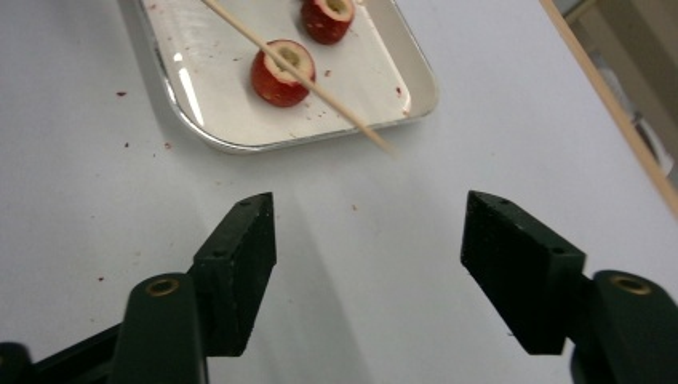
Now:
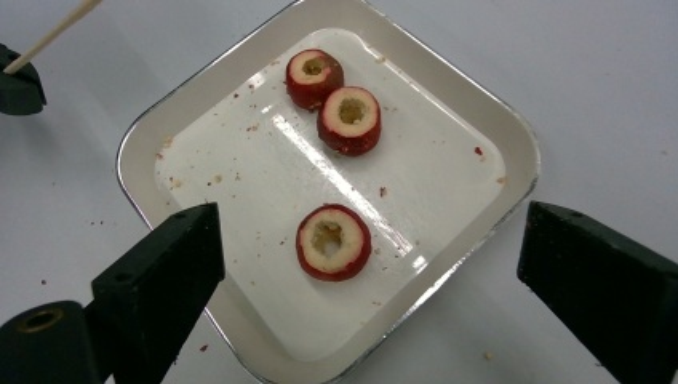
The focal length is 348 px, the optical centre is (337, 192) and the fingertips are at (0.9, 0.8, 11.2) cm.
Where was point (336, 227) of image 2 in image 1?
[293, 62]
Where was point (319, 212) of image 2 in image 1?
[287, 41]
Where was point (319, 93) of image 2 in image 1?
out of view
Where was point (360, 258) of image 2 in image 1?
[305, 85]
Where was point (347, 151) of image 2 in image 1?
[319, 28]
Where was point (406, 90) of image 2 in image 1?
[368, 30]
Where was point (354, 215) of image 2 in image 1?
[312, 58]
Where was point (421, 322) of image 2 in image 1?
[318, 165]
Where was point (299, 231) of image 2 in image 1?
[266, 46]
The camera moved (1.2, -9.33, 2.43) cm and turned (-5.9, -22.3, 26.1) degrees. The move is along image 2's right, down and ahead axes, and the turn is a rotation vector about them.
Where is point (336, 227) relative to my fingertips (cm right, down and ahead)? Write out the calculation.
Same point in image 1: (293, 62)
Lens distortion: small
Without the rotation = (293, 62) rotated by (5.9, 22.3, -26.1) degrees = (363, 25)
Shift in y = 25 - 227 = -202 px
Pixels from centre = 25 - 192 = -167 px
Depth = (focal length * move down - pixels from centre * move ahead) / shift = (348 * (-9.33) - (-167) * 2.43) / (-202) = (-3246.84 - (-405.81)) / (-202) = -2841.03 / (-202) = 14.1 cm
Right of the camera = (x - centre x) * depth / focal length = (336 - 337) * 14.1 / 348 = 0.0 cm
Down from the camera = (y - centre y) * depth / focal length = (227 - 192) * 14.1 / 348 = 1.4 cm
From the fingertips = (right, down, depth) - fingertips = (0.0, 1.4, 14.1) - (0.9, 0.8, 11.2) = (-0.9, 0.6, 2.9) cm
Between the fingers? no
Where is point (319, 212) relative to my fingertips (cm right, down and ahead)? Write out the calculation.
Same point in image 1: (287, 41)
Lens distortion: small
Without the rotation = (287, 41) rotated by (5.9, 22.3, -26.1) degrees = (348, 9)
Shift in y = 9 - 212 = -203 px
Pixels from centre = 9 - 192 = -183 px
Depth = (focal length * move down - pixels from centre * move ahead) / shift = (348 * (-9.33) - (-183) * 2.43) / (-203) = (-3246.84 - (-444.69)) / (-203) = -2802.15 / (-203) = 13.8 cm
Right of the camera = (x - centre x) * depth / focal length = (319 - 337) * 13.8 / 348 = -0.7 cm
Down from the camera = (y - centre y) * depth / focal length = (212 - 192) * 13.8 / 348 = 0.8 cm
From the fingertips = (right, down, depth) - fingertips = (-0.7, 0.8, 13.8) - (0.9, 0.8, 11.2) = (-1.6, 0.0, 2.6) cm
Between the fingers? no
